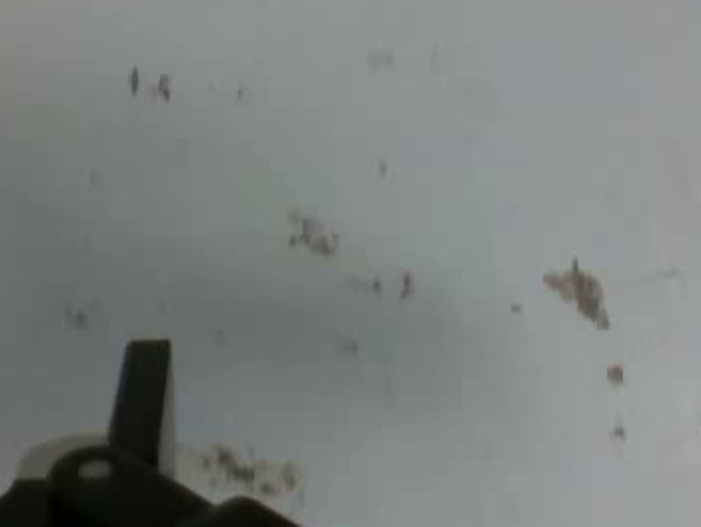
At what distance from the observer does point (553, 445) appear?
32.7 centimetres

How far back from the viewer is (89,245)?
13.25 inches

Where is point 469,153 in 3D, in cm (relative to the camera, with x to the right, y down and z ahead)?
(3.2, -3.0, 33.2)

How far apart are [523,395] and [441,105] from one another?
0.081 meters

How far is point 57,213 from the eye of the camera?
33.8cm

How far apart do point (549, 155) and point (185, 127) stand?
10.0 centimetres

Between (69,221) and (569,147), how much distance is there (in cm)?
13.9

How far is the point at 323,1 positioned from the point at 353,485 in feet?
0.438

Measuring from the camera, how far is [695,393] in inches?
12.81

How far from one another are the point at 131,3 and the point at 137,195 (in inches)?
2.18

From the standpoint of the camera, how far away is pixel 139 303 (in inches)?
13.19

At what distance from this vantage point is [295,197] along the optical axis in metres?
0.334

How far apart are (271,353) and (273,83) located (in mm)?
75

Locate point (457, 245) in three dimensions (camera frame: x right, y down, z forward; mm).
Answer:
(29, -5, 331)

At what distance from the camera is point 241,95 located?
33.6cm

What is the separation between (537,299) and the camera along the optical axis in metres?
0.329

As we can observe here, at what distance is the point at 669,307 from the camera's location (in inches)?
12.87

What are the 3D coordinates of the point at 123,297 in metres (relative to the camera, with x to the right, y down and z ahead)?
(-0.064, 0.010, 0.335)
